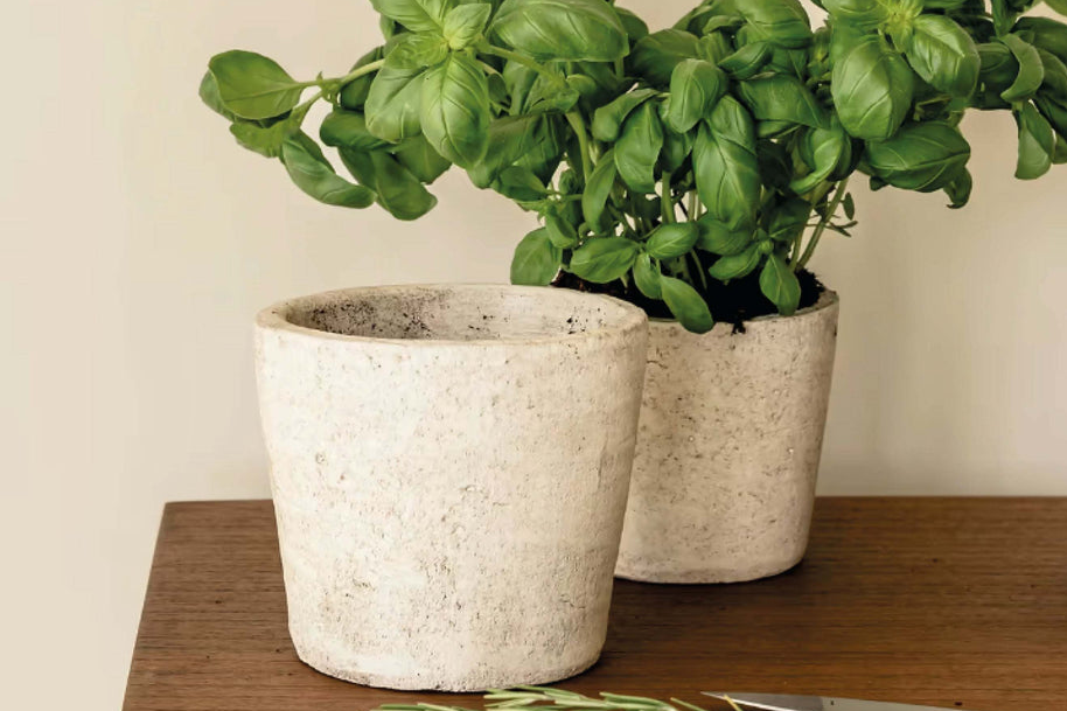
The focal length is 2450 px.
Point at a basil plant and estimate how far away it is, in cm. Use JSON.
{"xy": [702, 90], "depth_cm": 87.4}
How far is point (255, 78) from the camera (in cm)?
93.8
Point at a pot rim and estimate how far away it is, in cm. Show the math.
Location: (594, 302)
Endpoints: (257, 313), (644, 316)
Span in the image = sqrt((644 - 257)**2 + (316 - 313)**2) = 387 px
Real span ~ 14.1 cm
Depth = focal length * real span / span in the image = 2450 * 14.1 / 387 = 89.3 cm
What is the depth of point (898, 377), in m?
1.190
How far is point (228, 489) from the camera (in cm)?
117.7
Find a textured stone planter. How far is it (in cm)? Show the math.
Location: (450, 476)
Endpoints: (439, 688), (460, 286)
Span in the image = sqrt((460 - 439)**2 + (688 - 286)**2) = 403 px
Real span ~ 14.0 cm
Depth = focal length * real span / span in the image = 2450 * 14.0 / 403 = 85.1 cm
